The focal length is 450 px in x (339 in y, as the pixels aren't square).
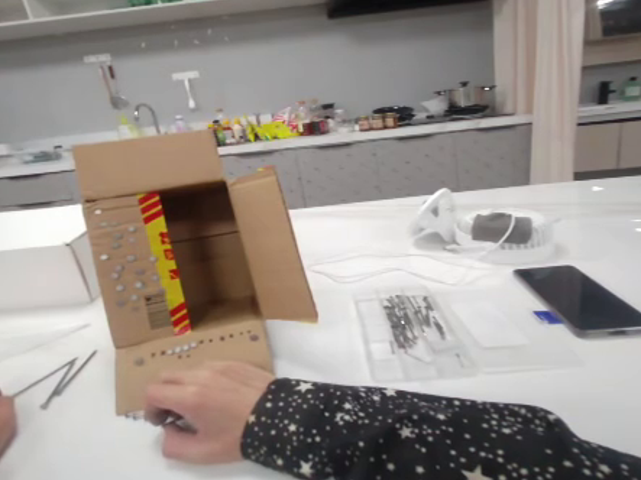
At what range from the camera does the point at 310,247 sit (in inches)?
32.42

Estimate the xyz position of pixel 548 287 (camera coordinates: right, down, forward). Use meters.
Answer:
(0.277, 0.073, 0.585)

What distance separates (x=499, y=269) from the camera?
0.650m

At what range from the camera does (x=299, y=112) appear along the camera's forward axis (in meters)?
2.413

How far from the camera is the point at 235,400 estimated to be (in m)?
0.372

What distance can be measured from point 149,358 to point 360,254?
0.396 meters

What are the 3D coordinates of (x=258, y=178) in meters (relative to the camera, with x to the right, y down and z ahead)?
(-0.062, -0.082, 0.442)

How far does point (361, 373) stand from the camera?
0.468 m

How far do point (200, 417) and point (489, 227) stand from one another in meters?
0.498

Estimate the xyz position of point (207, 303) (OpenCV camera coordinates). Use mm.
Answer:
(-162, 118, 670)

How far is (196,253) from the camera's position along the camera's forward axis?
0.657 meters

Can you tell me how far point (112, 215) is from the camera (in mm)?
465

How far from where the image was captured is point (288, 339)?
543 mm

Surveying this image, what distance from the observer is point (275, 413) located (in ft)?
1.198
